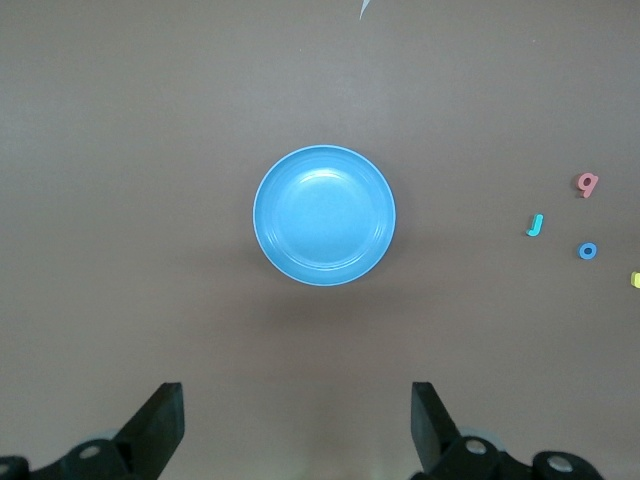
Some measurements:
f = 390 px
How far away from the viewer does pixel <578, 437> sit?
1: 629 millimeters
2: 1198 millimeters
1
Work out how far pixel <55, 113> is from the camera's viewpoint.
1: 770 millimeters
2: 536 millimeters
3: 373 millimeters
2
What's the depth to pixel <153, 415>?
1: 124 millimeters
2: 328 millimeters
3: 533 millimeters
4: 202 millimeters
1
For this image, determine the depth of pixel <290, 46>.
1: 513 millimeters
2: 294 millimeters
1
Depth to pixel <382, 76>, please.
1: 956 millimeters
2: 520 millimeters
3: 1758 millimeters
2
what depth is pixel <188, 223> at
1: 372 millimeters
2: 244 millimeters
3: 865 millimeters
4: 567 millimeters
4
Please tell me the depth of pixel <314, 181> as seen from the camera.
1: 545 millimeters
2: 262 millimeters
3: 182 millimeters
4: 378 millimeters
1
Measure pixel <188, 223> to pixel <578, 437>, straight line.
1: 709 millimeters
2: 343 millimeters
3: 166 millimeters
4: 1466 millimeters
1
